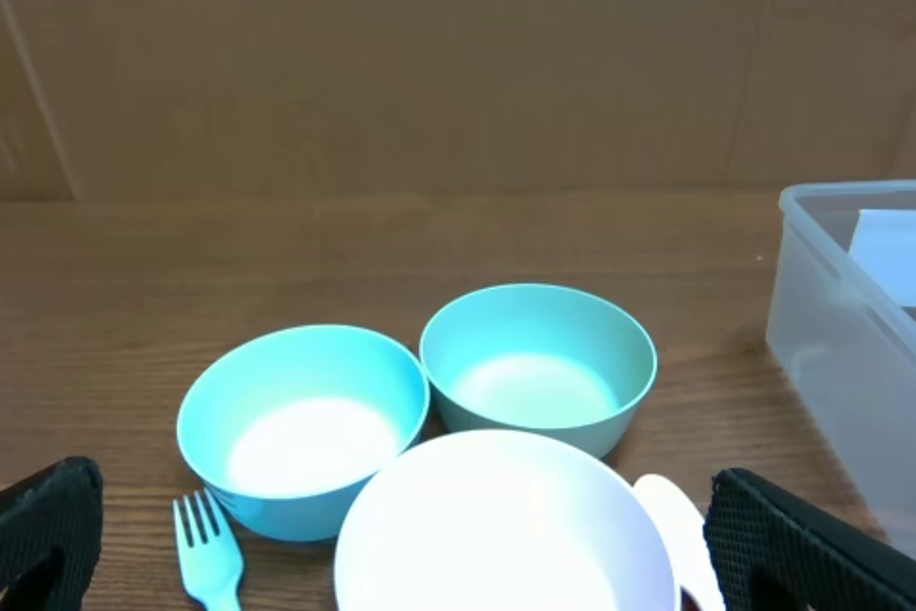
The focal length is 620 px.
You point straight at the blue fork at (210, 556) after moving 8.7cm left and 16.0cm down.
Measured from the camera, the blue fork at (210, 556) is 27.0cm away.
The distance separating the blue bowl at (303, 410) from the fingertips is 26.3cm.
